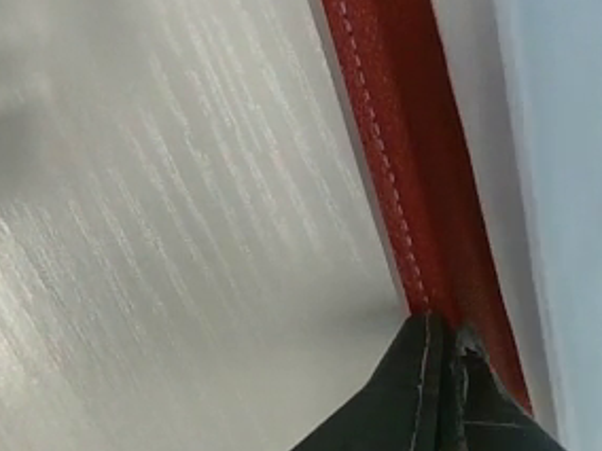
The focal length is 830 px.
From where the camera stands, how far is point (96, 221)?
0.468 ft

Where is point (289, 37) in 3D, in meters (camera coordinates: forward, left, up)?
(0.138, 0.002, 0.031)

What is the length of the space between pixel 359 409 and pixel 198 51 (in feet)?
0.219

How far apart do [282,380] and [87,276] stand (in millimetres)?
38

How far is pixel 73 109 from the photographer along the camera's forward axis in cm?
13.9

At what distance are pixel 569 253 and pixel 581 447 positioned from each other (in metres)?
0.036

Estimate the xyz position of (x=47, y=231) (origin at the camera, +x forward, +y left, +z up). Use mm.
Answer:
(143, 41, -1)

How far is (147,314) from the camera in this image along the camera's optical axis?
0.482ft

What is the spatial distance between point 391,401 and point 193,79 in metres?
0.065

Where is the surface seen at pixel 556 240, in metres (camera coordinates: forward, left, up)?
(0.139, -0.044, -0.003)

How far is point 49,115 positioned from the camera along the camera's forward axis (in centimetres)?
13.9

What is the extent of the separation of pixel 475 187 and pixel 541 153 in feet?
0.041

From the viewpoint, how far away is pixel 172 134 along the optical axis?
5.53 inches

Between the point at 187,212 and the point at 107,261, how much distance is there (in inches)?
0.61

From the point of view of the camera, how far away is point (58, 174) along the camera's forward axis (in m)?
0.141

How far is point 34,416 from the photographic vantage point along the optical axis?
14.9cm

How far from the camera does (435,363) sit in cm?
11.8

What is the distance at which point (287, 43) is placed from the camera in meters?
0.138
